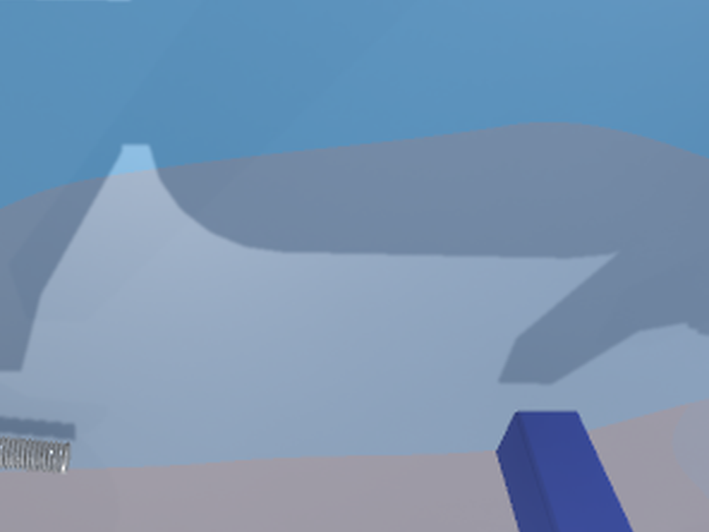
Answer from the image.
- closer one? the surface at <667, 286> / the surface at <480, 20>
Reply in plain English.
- That's the surface at <480, 20>.
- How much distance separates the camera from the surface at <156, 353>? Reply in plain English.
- 0.109m from the camera.
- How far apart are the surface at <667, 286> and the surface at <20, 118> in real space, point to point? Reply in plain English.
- Around 0.091m.
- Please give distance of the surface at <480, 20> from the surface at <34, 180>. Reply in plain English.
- I get 0.056m.
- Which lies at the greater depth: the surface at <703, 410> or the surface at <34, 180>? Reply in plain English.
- The surface at <703, 410>.
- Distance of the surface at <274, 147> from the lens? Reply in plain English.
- 0.086m, roughly.
